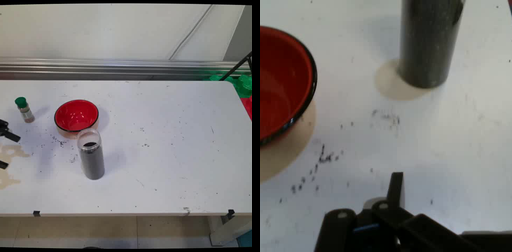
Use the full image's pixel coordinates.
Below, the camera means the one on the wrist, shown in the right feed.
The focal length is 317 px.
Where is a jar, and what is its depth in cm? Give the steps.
Pixel: (429, 47)
Opposite edges: (400, 41), (454, 45)
Size in the image = √((454 − 400)² + (45 − 41)²) = 54 px
Actual size ≈ 6.0 cm
Depth = focal length × actual size / size in the image = 317 × 6.0 / 54 = 35.2 cm
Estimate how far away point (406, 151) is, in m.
0.35
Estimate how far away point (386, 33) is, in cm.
44.4
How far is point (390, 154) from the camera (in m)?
0.35
